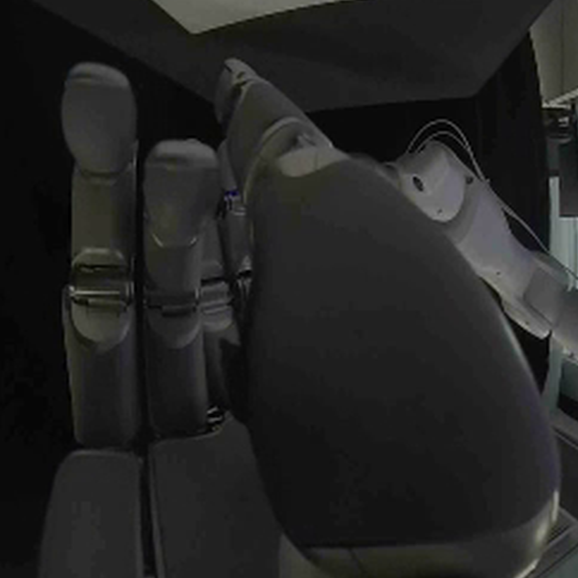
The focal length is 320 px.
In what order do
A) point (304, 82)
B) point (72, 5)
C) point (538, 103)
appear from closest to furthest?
point (72, 5) → point (304, 82) → point (538, 103)

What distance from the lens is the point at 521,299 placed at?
0.504 m

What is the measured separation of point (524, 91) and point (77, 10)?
170.8 centimetres

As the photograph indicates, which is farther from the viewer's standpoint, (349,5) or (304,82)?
(304,82)

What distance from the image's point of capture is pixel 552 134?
1830mm

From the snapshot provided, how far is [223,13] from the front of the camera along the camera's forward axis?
31.6cm

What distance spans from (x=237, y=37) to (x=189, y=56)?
0.302 ft

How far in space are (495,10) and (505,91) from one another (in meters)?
1.218

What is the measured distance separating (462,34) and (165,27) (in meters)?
0.420

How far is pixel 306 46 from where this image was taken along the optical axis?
417 mm

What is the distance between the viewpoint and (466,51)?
410 mm

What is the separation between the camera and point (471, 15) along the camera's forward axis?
309 millimetres

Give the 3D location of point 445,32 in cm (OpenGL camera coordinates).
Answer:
(22.5, 28.8, -35.9)

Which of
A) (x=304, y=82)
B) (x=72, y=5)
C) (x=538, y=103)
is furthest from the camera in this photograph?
(x=538, y=103)

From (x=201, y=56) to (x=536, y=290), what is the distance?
0.661 m

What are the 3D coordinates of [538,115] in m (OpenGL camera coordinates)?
(1.210, 0.621, -1.151)

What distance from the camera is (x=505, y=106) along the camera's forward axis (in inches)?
45.91

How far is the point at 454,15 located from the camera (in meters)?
0.317

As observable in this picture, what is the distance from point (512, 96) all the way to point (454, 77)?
1026 millimetres

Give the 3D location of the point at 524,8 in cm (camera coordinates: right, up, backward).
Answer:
(30.5, 27.7, -27.2)

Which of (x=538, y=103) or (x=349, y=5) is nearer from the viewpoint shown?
(x=349, y=5)

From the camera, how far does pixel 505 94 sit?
1157 mm
